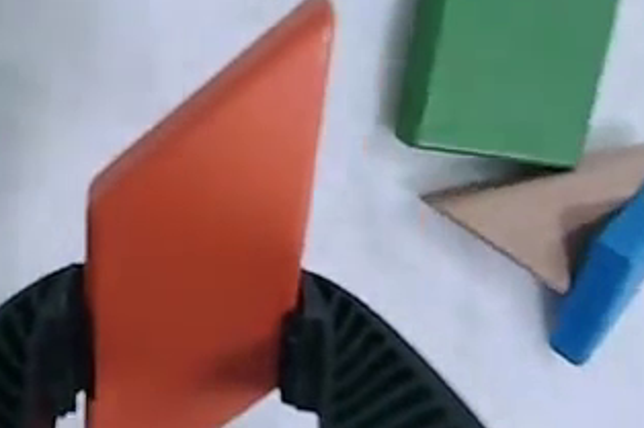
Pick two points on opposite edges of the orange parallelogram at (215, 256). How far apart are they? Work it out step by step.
Physical size ≈ 2.8 cm
Edge pixels: (87, 237), (300, 269)
Size in pixels = √((300 - 87)² + (269 - 237)²) = 215 px
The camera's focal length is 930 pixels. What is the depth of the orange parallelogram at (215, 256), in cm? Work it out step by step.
Distance from the camera = focal length · physical size / size in pixels = 930 · 2.8 / 215 = 12.1 cm
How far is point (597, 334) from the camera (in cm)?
21.2
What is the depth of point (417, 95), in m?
0.200
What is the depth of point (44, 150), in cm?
20.0
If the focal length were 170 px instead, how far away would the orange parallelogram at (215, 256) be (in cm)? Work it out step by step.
Distance from the camera = focal length · physical size / size in pixels = 170 · 2.8 / 215 = 2.2 cm
